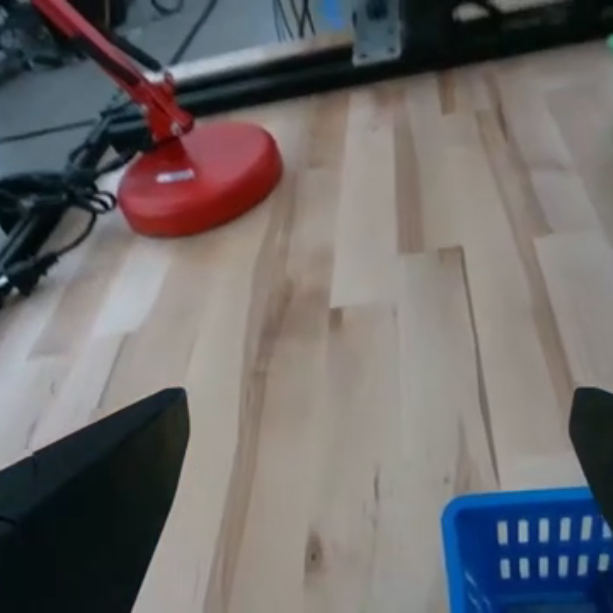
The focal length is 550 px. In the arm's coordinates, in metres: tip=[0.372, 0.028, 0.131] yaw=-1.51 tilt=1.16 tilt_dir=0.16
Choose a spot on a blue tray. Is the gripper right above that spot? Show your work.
Blue tray: pixel (535, 554)
Going straight down, the gripper lands at: (433, 579)
Offset right in the picture ≈ 0.036 m
Offset up in the picture ≈ 0.016 m
Picture right, in the arm's axes = (cos(yaw), sin(yaw)) = (cos(-1.51), sin(-1.51)) = (0.061, -0.998)
Picture up, in the arm's axes = (-sin(yaw), cos(yaw)) = (0.998, 0.061)
Move = offset right * picture right + offset up * picture up = 0.036 * (0.061, -0.998) + 0.016 * (0.998, 0.061) = (0.018, -0.035) m
New position = tip + move = (0.372, 0.028) + (0.018, -0.035) = (0.390, -0.007) m
Distance to move = sqrt(0.018^2 + (-0.035)^2) = 0.039 m
Lined up (within 0.02 m)? 0.039 >= 0.02, so no
